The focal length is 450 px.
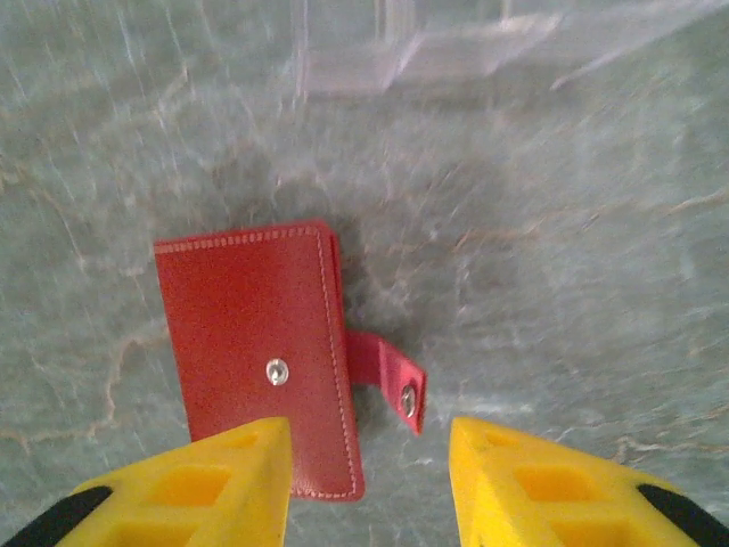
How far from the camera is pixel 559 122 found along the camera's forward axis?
0.505ft

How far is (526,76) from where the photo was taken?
15.3cm

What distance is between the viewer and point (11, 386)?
22.3 centimetres

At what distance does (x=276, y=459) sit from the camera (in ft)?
0.263

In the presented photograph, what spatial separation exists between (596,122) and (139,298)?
0.649 ft

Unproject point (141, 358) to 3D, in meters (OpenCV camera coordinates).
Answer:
(-0.105, 0.041, 0.205)

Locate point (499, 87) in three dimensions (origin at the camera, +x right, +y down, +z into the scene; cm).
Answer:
(4.6, -6.4, 15.5)

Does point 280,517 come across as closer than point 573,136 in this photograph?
Yes

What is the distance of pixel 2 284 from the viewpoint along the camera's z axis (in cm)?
21.3

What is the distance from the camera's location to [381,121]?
0.166m

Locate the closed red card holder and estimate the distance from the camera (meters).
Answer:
[245, 342], 0.170 meters

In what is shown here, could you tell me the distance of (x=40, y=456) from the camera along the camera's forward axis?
0.747 feet

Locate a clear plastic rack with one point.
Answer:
(456, 51)

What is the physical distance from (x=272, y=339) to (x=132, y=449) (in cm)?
11.2

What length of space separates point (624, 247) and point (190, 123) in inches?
6.81

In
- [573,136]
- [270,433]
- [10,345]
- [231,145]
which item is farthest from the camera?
[10,345]

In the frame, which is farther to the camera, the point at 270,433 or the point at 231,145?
the point at 231,145

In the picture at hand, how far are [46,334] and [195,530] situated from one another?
207 mm

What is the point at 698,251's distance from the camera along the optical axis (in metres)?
0.153
